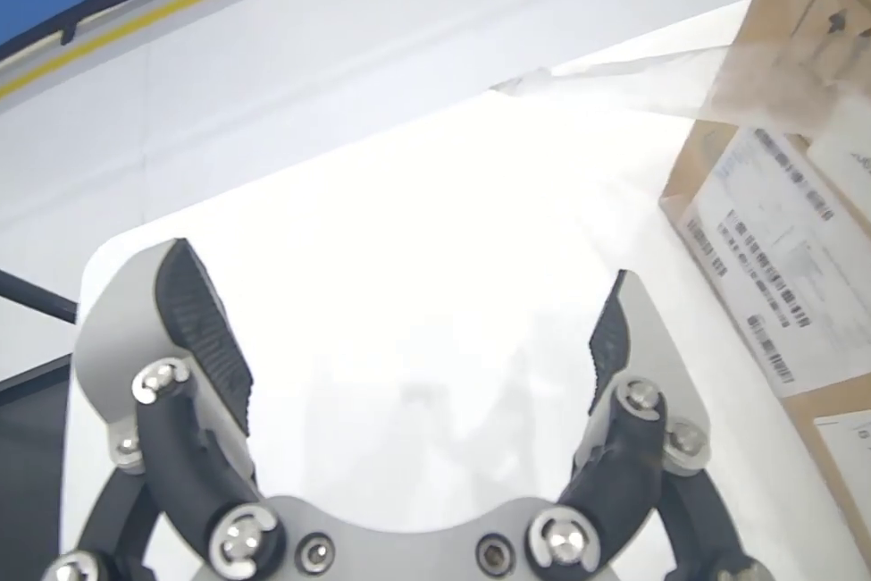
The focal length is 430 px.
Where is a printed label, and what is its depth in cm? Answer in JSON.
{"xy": [810, 291], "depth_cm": 15.6}
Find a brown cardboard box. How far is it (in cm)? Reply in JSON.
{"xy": [830, 242], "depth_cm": 14.0}
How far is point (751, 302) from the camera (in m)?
0.194
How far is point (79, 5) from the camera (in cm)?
182.6
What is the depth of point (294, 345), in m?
0.264
